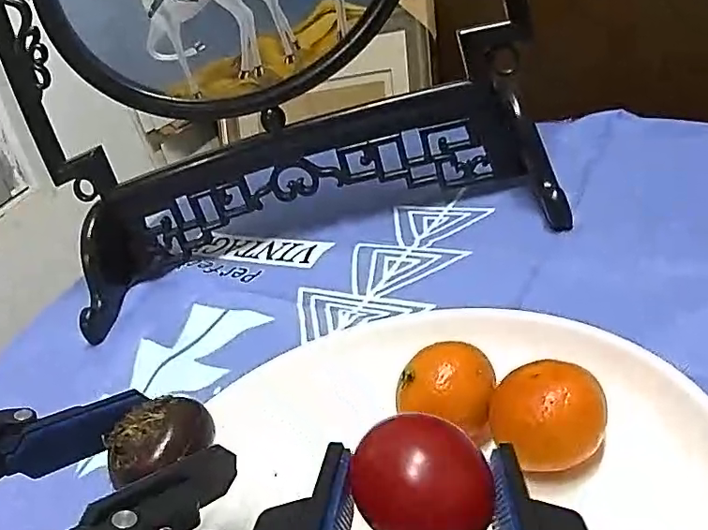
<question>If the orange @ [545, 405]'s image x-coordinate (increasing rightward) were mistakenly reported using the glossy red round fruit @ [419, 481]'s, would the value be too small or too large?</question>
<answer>too small</answer>
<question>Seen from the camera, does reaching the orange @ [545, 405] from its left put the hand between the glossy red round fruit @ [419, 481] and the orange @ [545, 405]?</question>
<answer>yes</answer>
